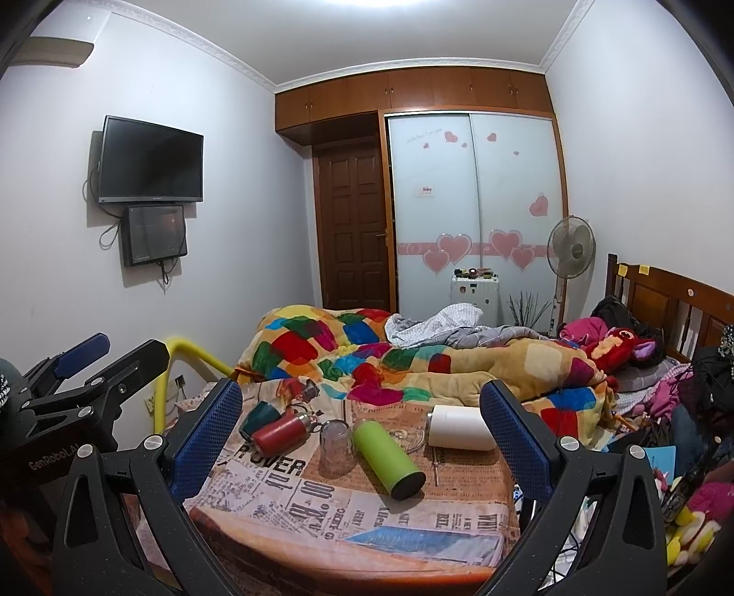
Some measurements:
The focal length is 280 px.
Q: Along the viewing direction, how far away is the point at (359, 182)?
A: 2.86 metres
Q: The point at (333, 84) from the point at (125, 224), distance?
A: 2.12 metres
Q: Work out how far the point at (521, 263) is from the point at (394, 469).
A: 2.17 metres
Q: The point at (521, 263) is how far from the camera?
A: 2.04 metres
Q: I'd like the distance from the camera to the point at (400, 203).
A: 2.23 metres
